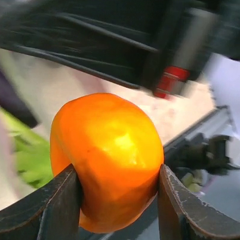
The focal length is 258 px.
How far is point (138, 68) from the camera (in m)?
0.139
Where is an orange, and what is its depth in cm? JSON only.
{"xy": [107, 158], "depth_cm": 11.7}
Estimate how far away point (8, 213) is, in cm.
7.8
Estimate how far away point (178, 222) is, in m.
0.078
